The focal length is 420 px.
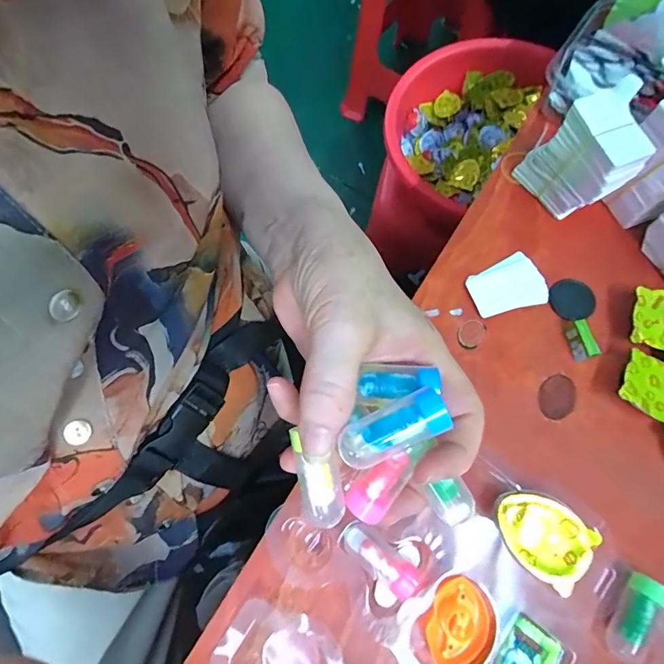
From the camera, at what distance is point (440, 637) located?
232 mm

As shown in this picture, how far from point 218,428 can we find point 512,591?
0.211 meters

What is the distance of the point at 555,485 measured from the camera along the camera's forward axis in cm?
24.9

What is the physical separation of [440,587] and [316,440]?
13.7 centimetres

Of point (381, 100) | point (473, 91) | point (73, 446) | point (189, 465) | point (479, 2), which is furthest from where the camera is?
point (381, 100)

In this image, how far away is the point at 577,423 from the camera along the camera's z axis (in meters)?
0.271

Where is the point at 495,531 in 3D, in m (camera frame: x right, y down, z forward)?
(0.094, 0.115, 0.241)

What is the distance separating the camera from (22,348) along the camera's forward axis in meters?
0.159

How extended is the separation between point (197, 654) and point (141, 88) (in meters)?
0.289

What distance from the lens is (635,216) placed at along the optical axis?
0.312 m

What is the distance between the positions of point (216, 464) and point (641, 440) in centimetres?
28.5

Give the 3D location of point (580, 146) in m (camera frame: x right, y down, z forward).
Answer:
(0.162, -0.120, 0.273)

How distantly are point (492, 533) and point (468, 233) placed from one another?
0.681 ft

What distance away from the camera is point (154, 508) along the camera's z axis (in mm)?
289

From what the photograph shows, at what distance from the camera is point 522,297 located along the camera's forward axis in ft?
0.972

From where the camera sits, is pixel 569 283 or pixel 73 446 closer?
pixel 73 446

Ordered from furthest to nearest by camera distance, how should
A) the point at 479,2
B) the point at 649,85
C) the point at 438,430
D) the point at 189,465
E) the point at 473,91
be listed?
the point at 479,2 > the point at 473,91 > the point at 649,85 > the point at 189,465 > the point at 438,430

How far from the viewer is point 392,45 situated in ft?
4.478

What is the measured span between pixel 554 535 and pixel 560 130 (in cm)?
25.4

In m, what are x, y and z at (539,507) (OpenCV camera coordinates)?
(0.118, 0.100, 0.239)

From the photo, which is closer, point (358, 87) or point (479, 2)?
point (479, 2)

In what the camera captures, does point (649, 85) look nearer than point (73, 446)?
No

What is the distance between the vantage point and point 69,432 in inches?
8.29
